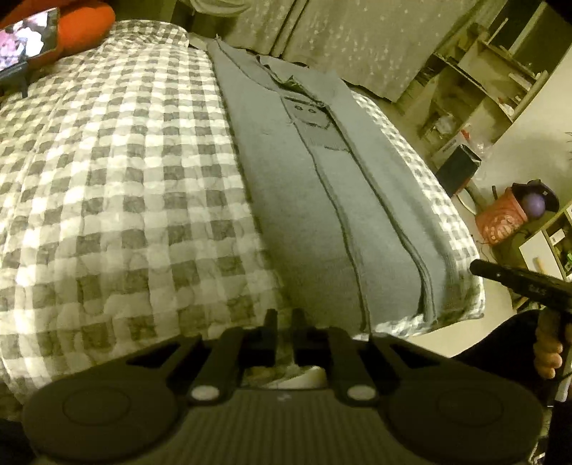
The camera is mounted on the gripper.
For the log: distance between the point at column 183, row 310 and the point at column 430, row 156 (metres)?

I'd say 2.116 m.

Tell me how far it is between the point at column 336, row 275 and the point at column 85, row 355. I need it in metres.

Just about 0.195 m.

Which one is deeper in the image, the point at column 187, row 143 or the point at column 85, row 355?

Looks like the point at column 187, row 143.

Is the camera more than 3 m away from the point at column 430, row 156? True or false?

False

Estimate the real-world distance between the point at column 112, row 87 and the point at column 320, row 106. I need it in metres.

About 0.307 m.

I want the one farther from the camera, the point at column 112, row 87 or the point at column 183, row 310.

The point at column 112, row 87 sits farther back.

closest to cam between the point at column 336, row 275 and the point at column 320, row 106?

The point at column 336, row 275, I think.

